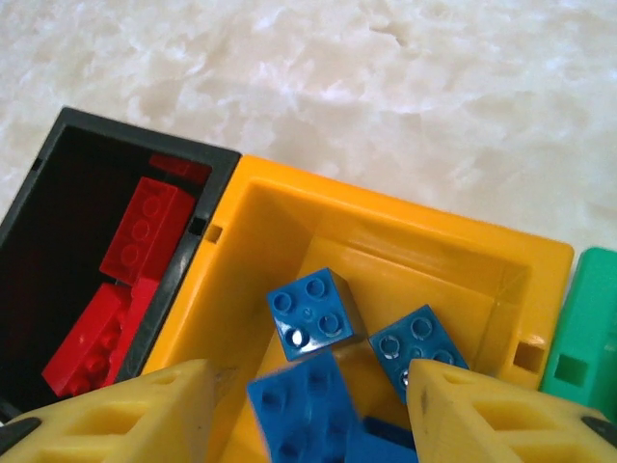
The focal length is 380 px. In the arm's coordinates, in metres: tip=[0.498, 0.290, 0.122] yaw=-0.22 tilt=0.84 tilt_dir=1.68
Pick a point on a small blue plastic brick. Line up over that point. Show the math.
Small blue plastic brick: pixel (313, 311)
Where the gripper would land: (381, 371)
Error right in the picture: about -0.021 m
Error up in the picture: about 0.026 m
Picture right, in the arm's axes = (cos(yaw), sin(yaw)) = (cos(-0.22), sin(-0.22)) = (0.976, -0.218)
Picture up, in the arm's axes = (-sin(yaw), cos(yaw)) = (0.218, 0.976)
Move = error right * picture right + error up * picture up = -0.021 * (0.976, -0.218) + 0.026 * (0.218, 0.976) = (-0.015, 0.030) m
Target = tip + move = (0.498, 0.290) + (-0.015, 0.030) = (0.483, 0.320) m
Distance to move = sqrt((-0.015)^2 + 0.030^2) = 0.034 m
Already lined up (within 0.02 m)? 0.034 >= 0.02, so no
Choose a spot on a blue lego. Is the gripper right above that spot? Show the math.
Blue lego: pixel (303, 407)
Where the gripper would land: (381, 371)
Error right in the picture: about -0.021 m
Error up in the picture: about -0.012 m
Picture right, in the arm's axes = (cos(yaw), sin(yaw)) = (cos(-0.22), sin(-0.22)) = (0.976, -0.218)
Picture up, in the arm's axes = (-sin(yaw), cos(yaw)) = (0.218, 0.976)
Move = error right * picture right + error up * picture up = -0.021 * (0.976, -0.218) + (-0.012) * (0.218, 0.976) = (-0.023, -0.007) m
Target = tip + move = (0.498, 0.290) + (-0.023, -0.007) = (0.475, 0.283) m
Distance to move = sqrt((-0.023)^2 + (-0.007)^2) = 0.024 m
Lined up (within 0.02 m)? 0.024 >= 0.02, so no
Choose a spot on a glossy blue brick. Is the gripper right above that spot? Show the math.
Glossy blue brick: pixel (367, 448)
Where the gripper would land: (381, 371)
Error right in the picture: about 0.001 m
Error up in the picture: about -0.026 m
Picture right, in the arm's axes = (cos(yaw), sin(yaw)) = (cos(-0.22), sin(-0.22)) = (0.976, -0.218)
Picture up, in the arm's axes = (-sin(yaw), cos(yaw)) = (0.218, 0.976)
Move = error right * picture right + error up * picture up = 0.001 * (0.976, -0.218) + (-0.026) * (0.218, 0.976) = (-0.005, -0.026) m
Target = tip + move = (0.498, 0.290) + (-0.005, -0.026) = (0.493, 0.264) m
Distance to move = sqrt((-0.005)^2 + (-0.026)^2) = 0.026 m
Lined up (within 0.02 m)? 0.026 >= 0.02, so no
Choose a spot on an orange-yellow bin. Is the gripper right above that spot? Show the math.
Orange-yellow bin: pixel (285, 222)
Where the gripper would land: (381, 371)
Error right in the picture: about -0.033 m
Error up in the picture: about 0.067 m
Picture right, in the arm's axes = (cos(yaw), sin(yaw)) = (cos(-0.22), sin(-0.22)) = (0.976, -0.218)
Picture up, in the arm's axes = (-sin(yaw), cos(yaw)) = (0.218, 0.976)
Move = error right * picture right + error up * picture up = -0.033 * (0.976, -0.218) + 0.067 * (0.218, 0.976) = (-0.018, 0.073) m
Target = tip + move = (0.498, 0.290) + (-0.018, 0.073) = (0.480, 0.363) m
Distance to move = sqrt((-0.018)^2 + 0.073^2) = 0.075 m
Lined up (within 0.02 m)? 0.075 >= 0.02, so no
